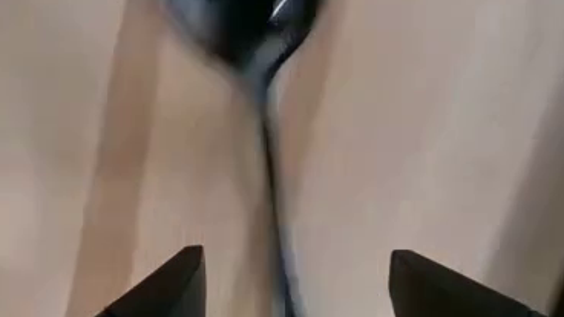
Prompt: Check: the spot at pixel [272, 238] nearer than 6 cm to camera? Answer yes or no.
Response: No

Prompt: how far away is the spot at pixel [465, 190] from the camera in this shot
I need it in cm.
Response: 14.3 cm

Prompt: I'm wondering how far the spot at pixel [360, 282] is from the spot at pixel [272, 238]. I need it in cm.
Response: 3.0 cm

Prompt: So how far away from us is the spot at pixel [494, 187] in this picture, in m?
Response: 0.144 m

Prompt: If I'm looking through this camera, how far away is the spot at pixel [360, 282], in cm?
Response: 14.5 cm

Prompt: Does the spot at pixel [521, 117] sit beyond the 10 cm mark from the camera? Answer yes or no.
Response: Yes

